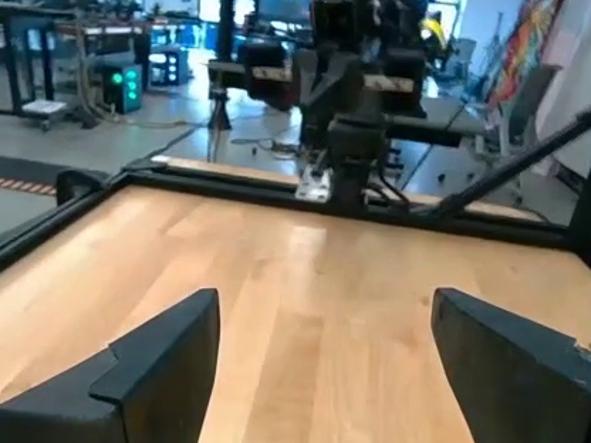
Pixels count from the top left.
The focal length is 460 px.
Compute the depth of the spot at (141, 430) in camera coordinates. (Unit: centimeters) Somewhere near 6.2 cm.
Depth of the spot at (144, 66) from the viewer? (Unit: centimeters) Estimated at 521.7 cm.
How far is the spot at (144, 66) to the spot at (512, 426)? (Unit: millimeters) Looks like 5718 mm.
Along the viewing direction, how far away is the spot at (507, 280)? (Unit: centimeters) Its depth is about 60.6 cm.
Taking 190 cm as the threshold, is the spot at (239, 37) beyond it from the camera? No.
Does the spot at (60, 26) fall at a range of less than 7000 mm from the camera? Yes.
